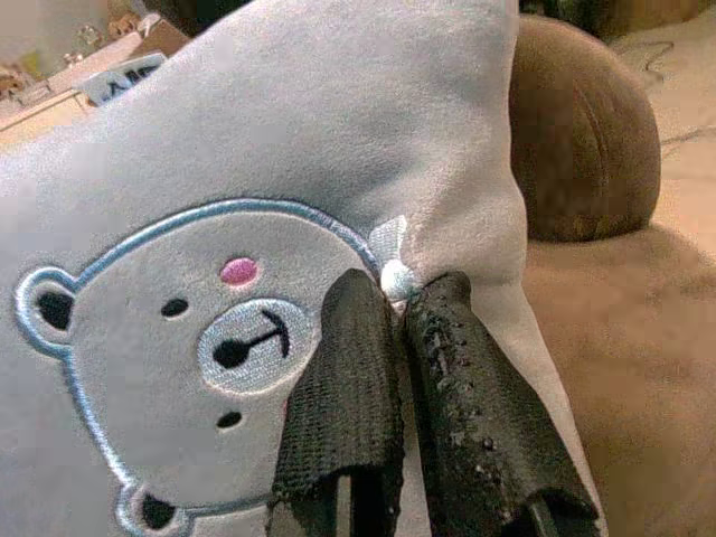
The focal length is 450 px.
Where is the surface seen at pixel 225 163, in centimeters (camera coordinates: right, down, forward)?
(-3.2, -2.4, 10.9)

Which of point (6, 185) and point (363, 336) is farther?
point (6, 185)

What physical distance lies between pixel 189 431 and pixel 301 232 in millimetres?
55

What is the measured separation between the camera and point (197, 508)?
0.112 metres

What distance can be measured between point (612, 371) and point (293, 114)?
40.9 cm

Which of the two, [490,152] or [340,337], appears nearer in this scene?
[340,337]

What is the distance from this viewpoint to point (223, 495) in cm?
11.0

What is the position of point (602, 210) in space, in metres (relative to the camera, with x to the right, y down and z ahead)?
(0.280, -0.060, 0.517)

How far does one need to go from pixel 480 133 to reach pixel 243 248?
2.73 inches

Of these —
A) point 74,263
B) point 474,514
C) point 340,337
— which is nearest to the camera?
point 474,514

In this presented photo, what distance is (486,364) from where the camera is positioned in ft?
0.217

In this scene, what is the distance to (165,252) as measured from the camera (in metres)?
0.106

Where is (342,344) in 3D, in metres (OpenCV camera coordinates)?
(-0.002, 0.013, 0.072)

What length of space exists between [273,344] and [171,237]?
0.035 metres

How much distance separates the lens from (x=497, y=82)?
0.123 meters

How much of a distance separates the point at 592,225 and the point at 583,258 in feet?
0.142

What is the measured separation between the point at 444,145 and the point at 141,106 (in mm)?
79

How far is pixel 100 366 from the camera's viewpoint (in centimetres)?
10.7

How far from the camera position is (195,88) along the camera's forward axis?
0.373 ft

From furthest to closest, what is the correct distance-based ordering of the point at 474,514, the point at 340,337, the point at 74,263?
1. the point at 74,263
2. the point at 340,337
3. the point at 474,514

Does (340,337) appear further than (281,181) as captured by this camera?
No

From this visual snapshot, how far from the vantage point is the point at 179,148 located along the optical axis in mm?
111

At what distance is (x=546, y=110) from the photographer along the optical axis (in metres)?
0.480
